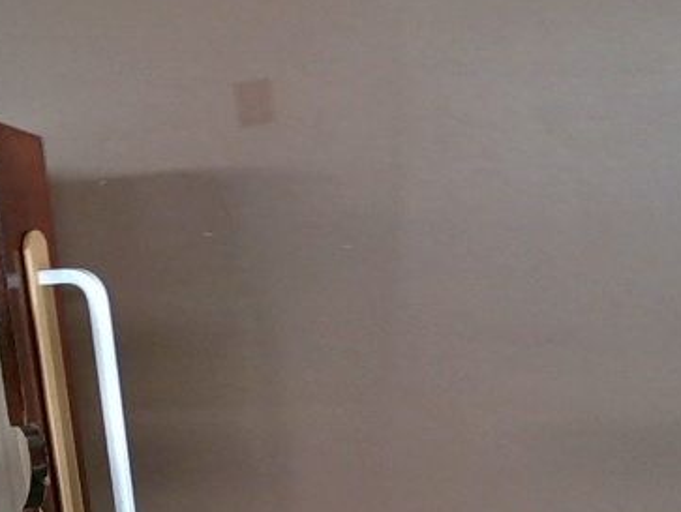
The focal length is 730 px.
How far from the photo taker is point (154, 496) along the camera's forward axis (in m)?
0.507

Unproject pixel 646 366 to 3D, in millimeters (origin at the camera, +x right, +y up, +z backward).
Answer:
(204, -76, -514)

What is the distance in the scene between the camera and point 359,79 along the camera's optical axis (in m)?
0.489

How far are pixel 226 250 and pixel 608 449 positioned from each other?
29.8cm

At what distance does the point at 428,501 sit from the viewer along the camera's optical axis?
515 mm

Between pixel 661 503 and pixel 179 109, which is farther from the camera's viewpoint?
pixel 661 503

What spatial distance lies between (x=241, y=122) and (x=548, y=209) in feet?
0.688

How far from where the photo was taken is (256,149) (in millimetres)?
490

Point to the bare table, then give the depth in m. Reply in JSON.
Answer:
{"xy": [486, 244], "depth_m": 0.502}

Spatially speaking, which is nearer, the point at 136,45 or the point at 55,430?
the point at 55,430

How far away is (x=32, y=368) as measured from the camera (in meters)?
0.306

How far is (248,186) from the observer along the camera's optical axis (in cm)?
49.2

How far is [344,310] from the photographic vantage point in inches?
19.75

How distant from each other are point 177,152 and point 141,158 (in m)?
0.025

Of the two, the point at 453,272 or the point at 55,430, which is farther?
the point at 453,272

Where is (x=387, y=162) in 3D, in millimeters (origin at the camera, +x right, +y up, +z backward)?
(29, 60, -495)

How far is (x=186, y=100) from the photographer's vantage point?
0.485 m

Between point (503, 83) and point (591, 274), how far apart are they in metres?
0.138
